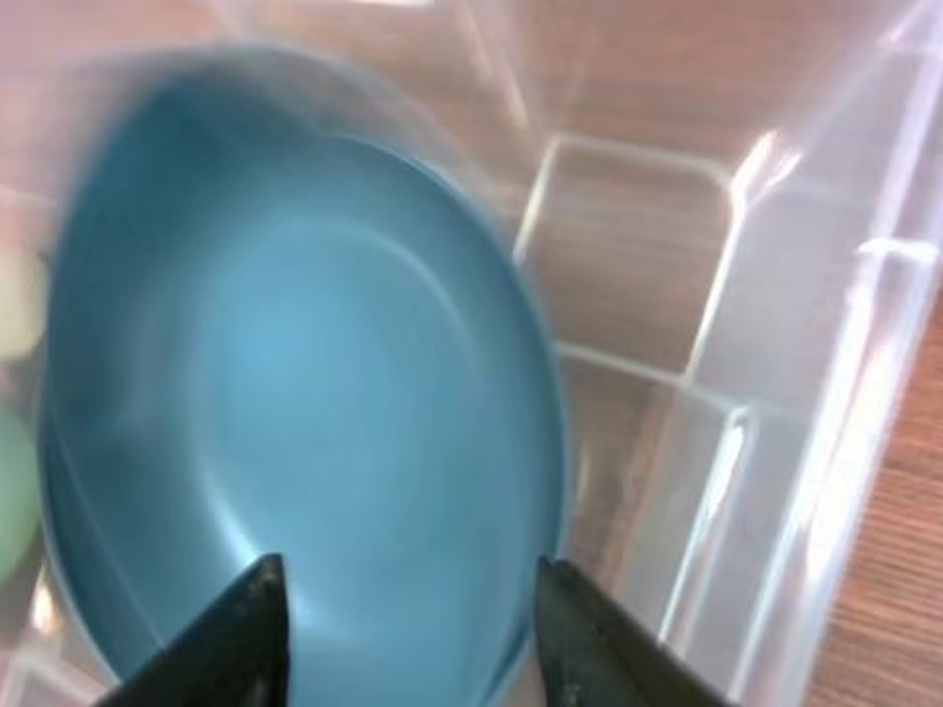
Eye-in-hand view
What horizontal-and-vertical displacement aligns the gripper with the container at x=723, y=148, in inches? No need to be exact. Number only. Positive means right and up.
[4, 2]
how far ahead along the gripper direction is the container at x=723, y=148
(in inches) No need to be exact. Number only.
6
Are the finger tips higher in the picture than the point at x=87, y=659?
yes
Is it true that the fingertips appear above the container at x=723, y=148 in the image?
no
